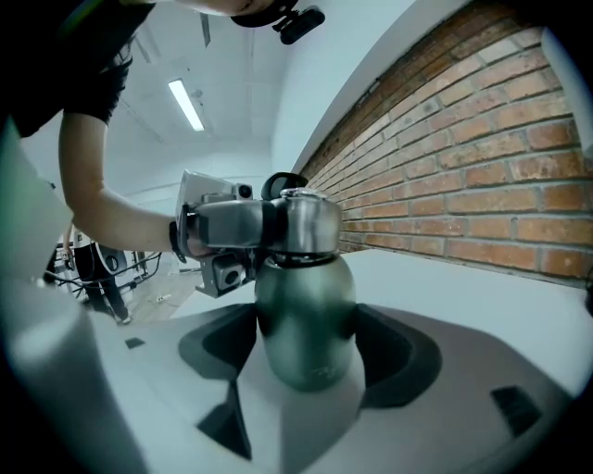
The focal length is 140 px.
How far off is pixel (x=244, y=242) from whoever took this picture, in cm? 7.7cm
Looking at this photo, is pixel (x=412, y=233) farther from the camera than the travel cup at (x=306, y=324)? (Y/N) Y
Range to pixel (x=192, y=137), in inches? 95.3in
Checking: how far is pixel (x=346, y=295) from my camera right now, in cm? 7.4cm
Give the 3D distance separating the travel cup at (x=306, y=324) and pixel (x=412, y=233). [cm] 48.3cm
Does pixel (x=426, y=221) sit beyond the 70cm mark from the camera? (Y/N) N
